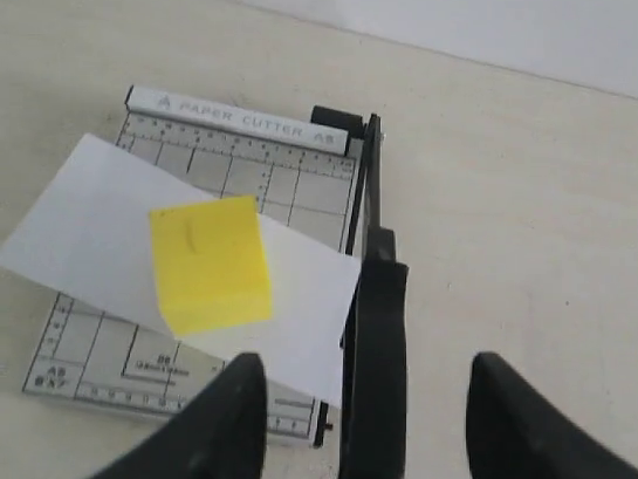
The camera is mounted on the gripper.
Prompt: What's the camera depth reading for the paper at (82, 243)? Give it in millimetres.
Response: 382

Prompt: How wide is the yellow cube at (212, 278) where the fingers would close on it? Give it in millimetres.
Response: 60

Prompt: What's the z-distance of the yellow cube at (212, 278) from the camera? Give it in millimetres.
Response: 323

